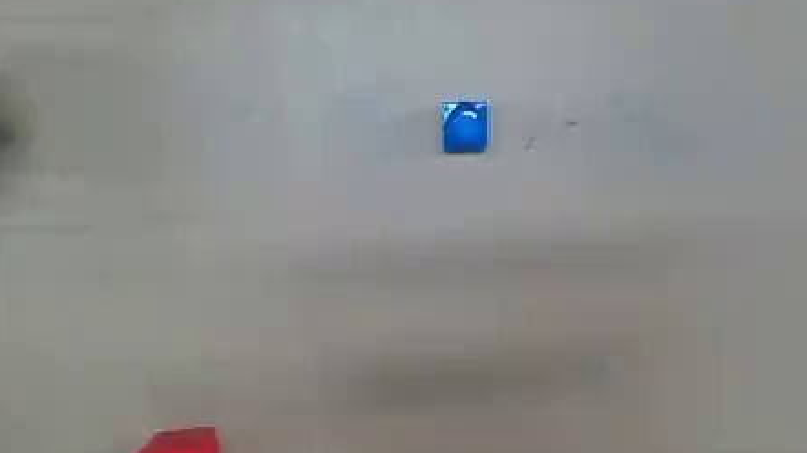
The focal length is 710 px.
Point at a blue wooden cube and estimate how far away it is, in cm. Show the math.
Pixel: (464, 117)
Edge pixels: (465, 103), (465, 152)
Size in the image = 152 - 103 = 49 px
Actual size ≈ 3.3 cm
Depth = focal length * actual size / size in the image = 710 * 3.3 / 49 = 47.8 cm
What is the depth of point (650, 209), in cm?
53.6
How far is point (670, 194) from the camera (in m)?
0.53
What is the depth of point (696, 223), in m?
0.54
